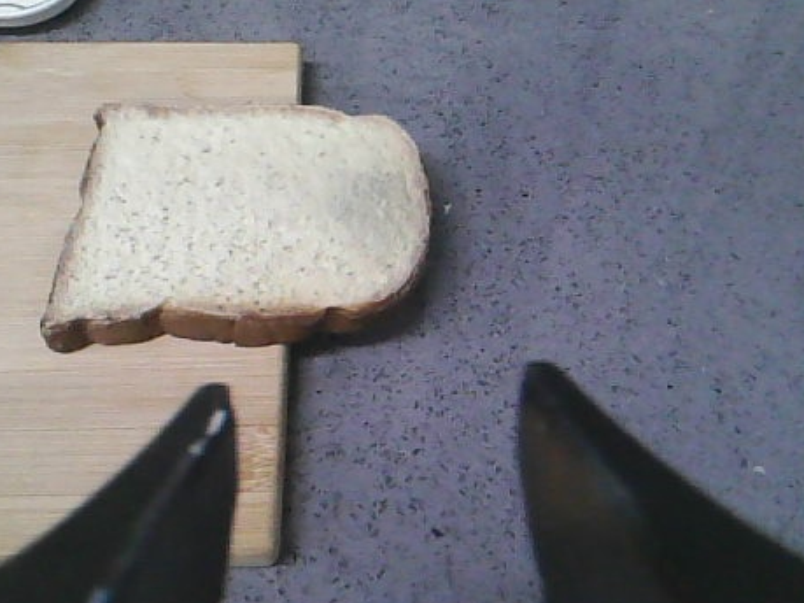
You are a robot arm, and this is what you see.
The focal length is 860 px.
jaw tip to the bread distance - 221 millimeters.
